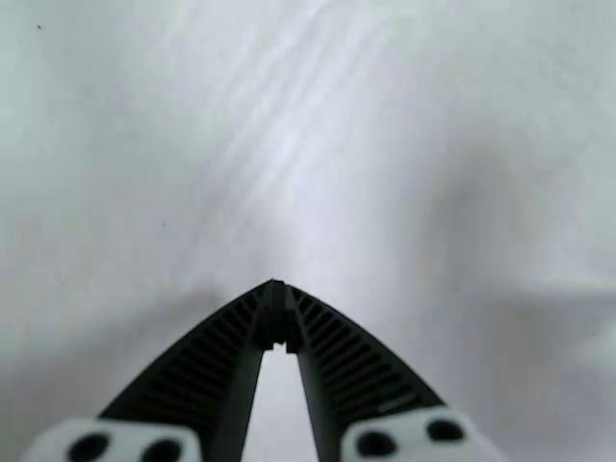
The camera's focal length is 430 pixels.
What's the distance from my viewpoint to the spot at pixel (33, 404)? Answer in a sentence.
Judging by eye, the spot at pixel (33, 404) is 0.140 m from the camera.
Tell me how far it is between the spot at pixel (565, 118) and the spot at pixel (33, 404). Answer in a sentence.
The distance of the spot at pixel (565, 118) from the spot at pixel (33, 404) is about 0.204 m.
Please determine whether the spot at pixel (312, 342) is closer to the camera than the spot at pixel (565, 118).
yep
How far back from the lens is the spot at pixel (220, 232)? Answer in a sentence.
From where the picture was taken, the spot at pixel (220, 232) is about 0.147 m away.
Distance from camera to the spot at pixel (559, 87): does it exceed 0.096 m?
yep
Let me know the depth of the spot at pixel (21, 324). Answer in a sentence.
In camera coordinates, the spot at pixel (21, 324) has a depth of 0.142 m.
